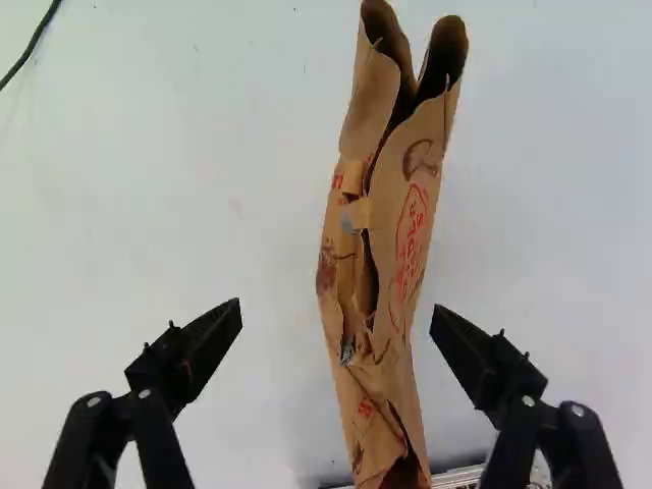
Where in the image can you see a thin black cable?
(32, 46)

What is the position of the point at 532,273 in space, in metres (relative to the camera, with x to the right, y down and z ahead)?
(0.397, 0.039, 0.480)

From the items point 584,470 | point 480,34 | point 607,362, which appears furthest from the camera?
point 607,362

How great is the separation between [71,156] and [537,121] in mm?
932

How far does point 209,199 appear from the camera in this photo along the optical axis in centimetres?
50.0

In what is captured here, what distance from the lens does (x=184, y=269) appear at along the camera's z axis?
0.530 meters

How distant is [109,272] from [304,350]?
1.553ft

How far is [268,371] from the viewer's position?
0.562m

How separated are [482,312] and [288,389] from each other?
1.517ft

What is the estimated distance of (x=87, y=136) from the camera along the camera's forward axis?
0.492 metres

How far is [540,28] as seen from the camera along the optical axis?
1.347 feet

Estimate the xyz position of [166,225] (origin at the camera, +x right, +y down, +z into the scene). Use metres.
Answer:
(-0.357, -0.061, 0.516)

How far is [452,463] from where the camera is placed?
0.558 meters

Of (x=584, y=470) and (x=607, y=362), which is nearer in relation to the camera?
(x=584, y=470)

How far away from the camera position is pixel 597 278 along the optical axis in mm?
474

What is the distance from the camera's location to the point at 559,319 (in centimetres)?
49.1

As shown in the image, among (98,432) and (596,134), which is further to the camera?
(596,134)

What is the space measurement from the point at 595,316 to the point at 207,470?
3.223 feet
